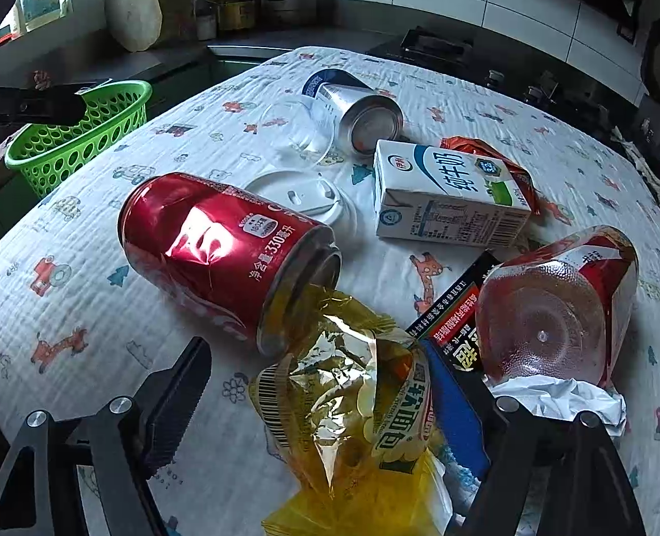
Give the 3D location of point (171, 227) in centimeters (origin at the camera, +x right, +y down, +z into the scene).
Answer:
(-7.1, -1.8, 13.1)

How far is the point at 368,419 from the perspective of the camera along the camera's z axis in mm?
91

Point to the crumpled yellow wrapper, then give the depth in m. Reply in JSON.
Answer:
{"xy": [353, 429], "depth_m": 0.091}

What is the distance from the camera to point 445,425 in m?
0.09

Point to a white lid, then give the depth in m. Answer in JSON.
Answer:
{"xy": [301, 200], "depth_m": 0.208}

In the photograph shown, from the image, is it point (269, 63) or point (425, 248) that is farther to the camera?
point (269, 63)

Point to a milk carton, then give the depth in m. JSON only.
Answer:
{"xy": [445, 205], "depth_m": 0.190}

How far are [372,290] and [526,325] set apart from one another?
9.5 centimetres

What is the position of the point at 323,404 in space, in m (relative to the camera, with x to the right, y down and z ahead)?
(-0.002, 0.045, 0.098)

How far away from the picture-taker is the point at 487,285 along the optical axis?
0.13 m

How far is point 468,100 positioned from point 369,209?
0.37m

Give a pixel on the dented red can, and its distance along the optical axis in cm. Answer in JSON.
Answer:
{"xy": [218, 246], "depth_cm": 12.3}

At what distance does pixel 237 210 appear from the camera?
13.3 cm

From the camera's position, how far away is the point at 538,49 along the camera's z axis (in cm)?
72.5

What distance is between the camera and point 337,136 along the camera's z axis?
0.818ft

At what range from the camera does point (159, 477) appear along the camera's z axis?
10.9 centimetres

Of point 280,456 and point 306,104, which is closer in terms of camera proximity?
point 280,456

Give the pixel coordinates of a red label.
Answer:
[621, 285]

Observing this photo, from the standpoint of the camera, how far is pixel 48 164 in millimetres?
278

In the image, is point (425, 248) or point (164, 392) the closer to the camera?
point (164, 392)

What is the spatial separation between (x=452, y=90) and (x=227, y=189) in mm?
495

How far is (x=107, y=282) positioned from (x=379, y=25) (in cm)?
119.1
